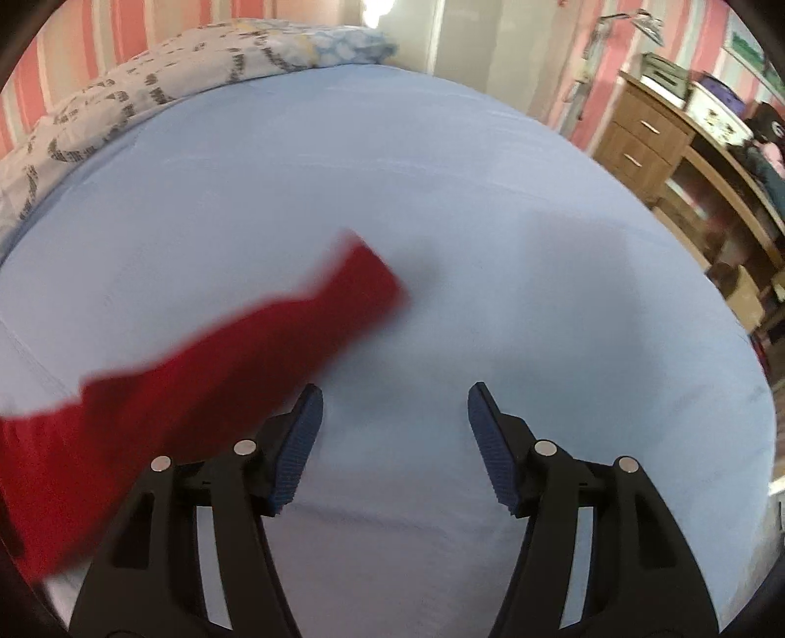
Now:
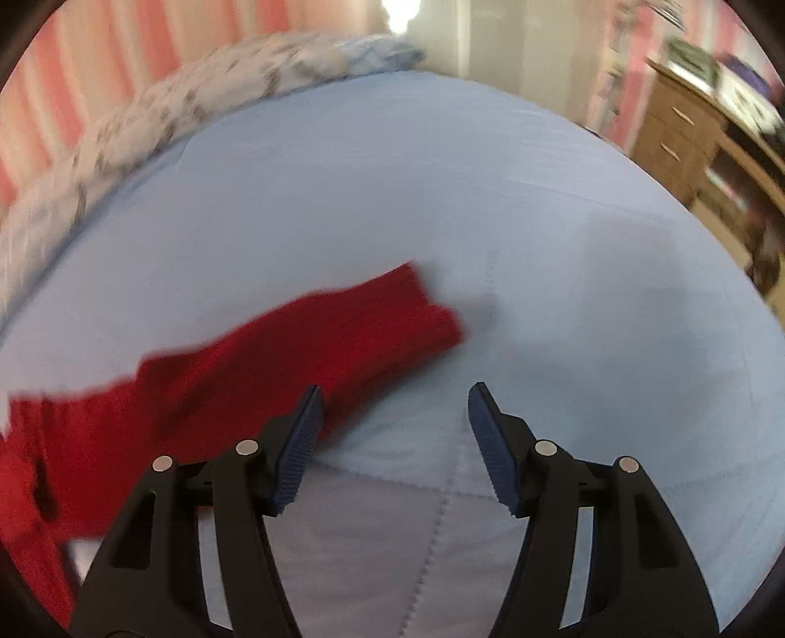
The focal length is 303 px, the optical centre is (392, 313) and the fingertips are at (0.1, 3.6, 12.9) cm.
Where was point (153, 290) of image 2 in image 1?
[100, 297]
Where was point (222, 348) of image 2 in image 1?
[177, 363]
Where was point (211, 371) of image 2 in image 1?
[165, 388]
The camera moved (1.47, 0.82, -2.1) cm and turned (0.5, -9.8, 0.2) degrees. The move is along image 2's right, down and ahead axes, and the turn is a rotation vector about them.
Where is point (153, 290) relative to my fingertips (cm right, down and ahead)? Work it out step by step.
In image 1: (100, 297)
Lens distortion: too large to triangulate
Estimated depth ≈ 19.6 cm
Right of the camera ≈ -20.1 cm
Down from the camera ≈ -1.9 cm
From the fingertips = (right, down, depth) - fingertips = (-20.1, -1.9, 19.6) - (0.1, 3.6, 12.9) = (-20.2, -5.5, 6.7) cm
Between the fingers? no
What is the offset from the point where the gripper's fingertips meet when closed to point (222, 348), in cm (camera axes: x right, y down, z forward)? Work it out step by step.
In image 1: (177, 363)
Lens distortion: too large to triangulate
Estimated depth ≈ 14.5 cm
Right of the camera ≈ -9.2 cm
Down from the camera ≈ 1.9 cm
From the fingertips = (right, down, depth) - fingertips = (-9.2, 1.9, 14.5) - (0.1, 3.6, 12.9) = (-9.3, -1.7, 1.6) cm
Between the fingers? no
